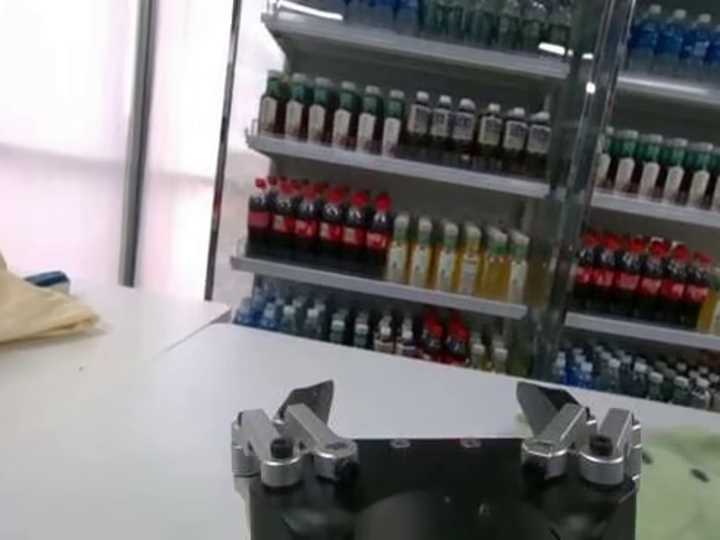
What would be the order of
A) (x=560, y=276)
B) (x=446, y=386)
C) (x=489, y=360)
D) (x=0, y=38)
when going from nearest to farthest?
(x=446, y=386) → (x=560, y=276) → (x=489, y=360) → (x=0, y=38)

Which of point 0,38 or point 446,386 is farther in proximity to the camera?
point 0,38

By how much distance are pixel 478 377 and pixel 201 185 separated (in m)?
1.867

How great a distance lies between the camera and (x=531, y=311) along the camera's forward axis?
139.0cm

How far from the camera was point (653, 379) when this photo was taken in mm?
1402

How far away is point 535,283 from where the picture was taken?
1391mm

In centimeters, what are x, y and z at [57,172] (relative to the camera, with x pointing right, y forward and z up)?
(-130.3, 219.2, 42.1)

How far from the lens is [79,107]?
84.19 inches

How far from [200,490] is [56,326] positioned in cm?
30.5

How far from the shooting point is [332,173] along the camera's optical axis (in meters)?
1.752

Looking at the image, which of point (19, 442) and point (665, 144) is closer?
point (19, 442)

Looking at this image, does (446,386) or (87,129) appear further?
(87,129)

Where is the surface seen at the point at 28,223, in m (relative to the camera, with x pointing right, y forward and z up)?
(-1.458, 2.240, 0.202)

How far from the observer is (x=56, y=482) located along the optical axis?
1.090 ft

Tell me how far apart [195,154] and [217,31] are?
0.519 metres

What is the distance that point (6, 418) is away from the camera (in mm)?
393

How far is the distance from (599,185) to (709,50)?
1.625 feet

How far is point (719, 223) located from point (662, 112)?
428 mm

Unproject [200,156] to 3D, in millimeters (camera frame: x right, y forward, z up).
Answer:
(-692, 2172, 494)

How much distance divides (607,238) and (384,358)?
1.159m

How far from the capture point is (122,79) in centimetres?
210.5

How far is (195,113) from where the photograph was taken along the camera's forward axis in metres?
2.146

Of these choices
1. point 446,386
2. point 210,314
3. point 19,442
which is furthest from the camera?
point 210,314
